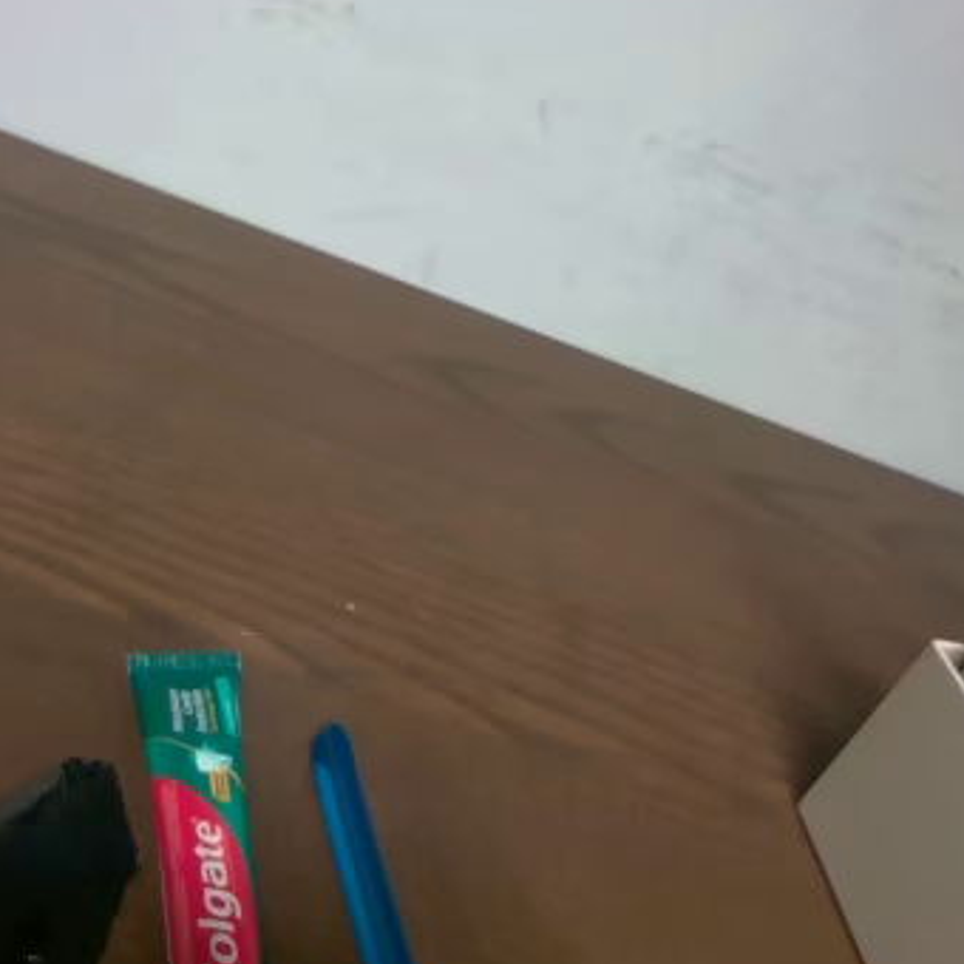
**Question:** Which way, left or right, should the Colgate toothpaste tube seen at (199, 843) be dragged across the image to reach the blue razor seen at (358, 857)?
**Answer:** Right

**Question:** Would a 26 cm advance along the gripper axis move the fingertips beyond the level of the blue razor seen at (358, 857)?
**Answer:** Yes

